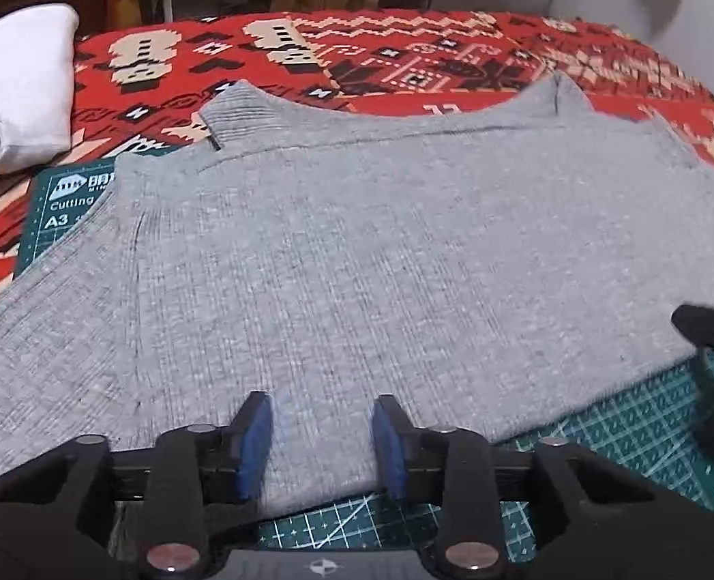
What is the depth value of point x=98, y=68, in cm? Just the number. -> 36.8
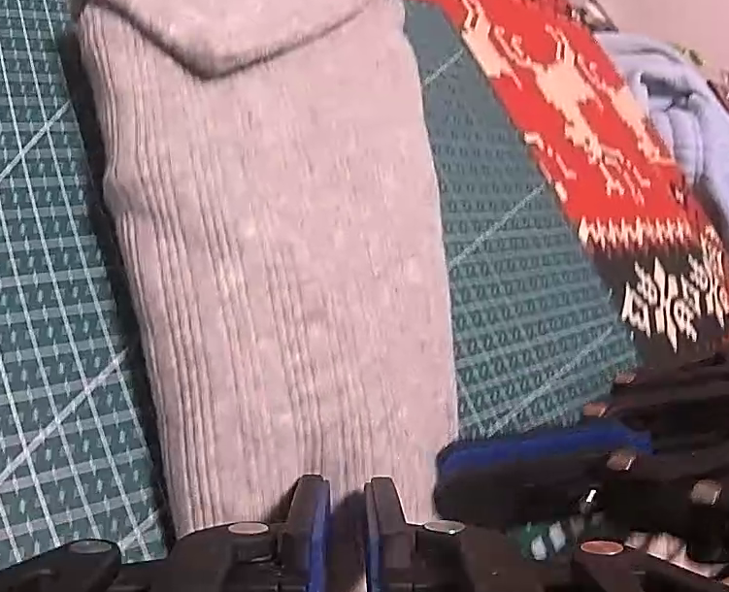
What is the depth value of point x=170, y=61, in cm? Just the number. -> 19.1
